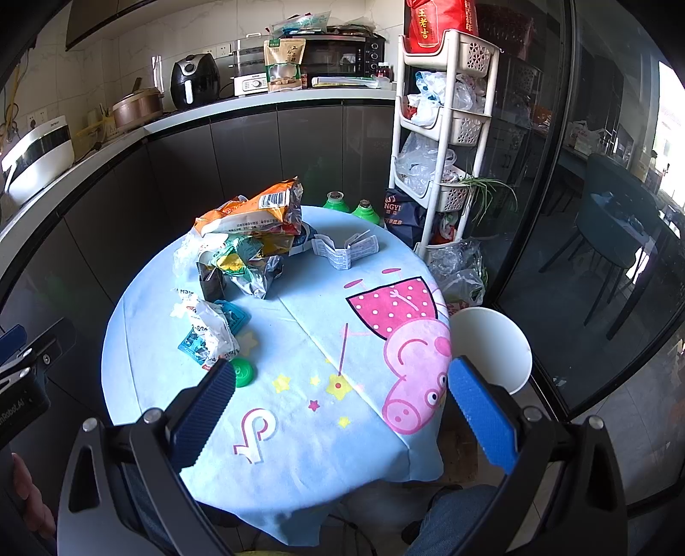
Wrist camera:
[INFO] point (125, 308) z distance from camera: 34.8 centimeters
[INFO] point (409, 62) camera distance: 71.7 centimeters
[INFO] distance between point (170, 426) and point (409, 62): 115.0 centimeters
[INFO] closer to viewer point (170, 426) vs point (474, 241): Point (170, 426)
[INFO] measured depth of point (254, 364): 29.8 centimeters
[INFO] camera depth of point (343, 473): 21.0 centimeters
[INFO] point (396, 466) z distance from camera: 22.3 centimeters
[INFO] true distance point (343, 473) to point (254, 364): 16.4 centimeters
